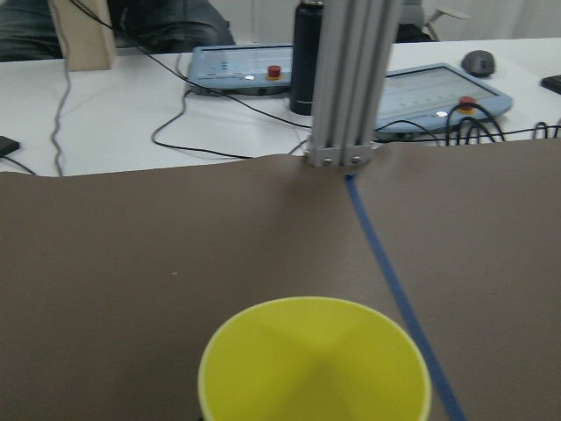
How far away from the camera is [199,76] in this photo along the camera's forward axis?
2.644 feet

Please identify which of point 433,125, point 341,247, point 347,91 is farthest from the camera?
point 433,125

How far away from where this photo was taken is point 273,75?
0.795 m

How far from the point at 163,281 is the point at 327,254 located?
0.137m

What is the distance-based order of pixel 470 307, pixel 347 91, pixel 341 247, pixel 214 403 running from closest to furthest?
pixel 214 403, pixel 470 307, pixel 341 247, pixel 347 91

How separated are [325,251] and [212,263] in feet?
0.320

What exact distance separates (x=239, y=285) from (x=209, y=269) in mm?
30

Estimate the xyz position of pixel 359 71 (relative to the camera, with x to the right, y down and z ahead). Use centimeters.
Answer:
(7.4, -13.2, 38.2)

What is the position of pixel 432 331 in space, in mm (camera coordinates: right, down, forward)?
(110, 86, 294)

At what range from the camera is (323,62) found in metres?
0.378

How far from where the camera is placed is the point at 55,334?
0.938ft

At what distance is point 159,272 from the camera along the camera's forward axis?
13.07 inches

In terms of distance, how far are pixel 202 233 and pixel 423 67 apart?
71.0 cm

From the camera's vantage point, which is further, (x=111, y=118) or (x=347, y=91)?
(x=111, y=118)

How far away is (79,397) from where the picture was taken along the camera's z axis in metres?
0.252

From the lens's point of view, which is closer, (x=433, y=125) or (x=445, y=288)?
(x=445, y=288)

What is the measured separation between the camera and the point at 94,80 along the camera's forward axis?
2.728ft

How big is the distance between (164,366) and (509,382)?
227mm

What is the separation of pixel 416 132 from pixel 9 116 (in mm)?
702

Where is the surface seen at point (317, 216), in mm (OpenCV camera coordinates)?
(36, 4, 389)

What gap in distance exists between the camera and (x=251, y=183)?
426 millimetres

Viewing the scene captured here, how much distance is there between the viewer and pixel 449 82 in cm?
82.1
